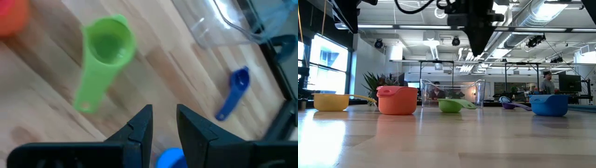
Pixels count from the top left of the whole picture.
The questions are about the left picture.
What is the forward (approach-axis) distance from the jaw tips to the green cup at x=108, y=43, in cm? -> 13.9
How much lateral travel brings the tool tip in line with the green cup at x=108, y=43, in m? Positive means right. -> -0.077
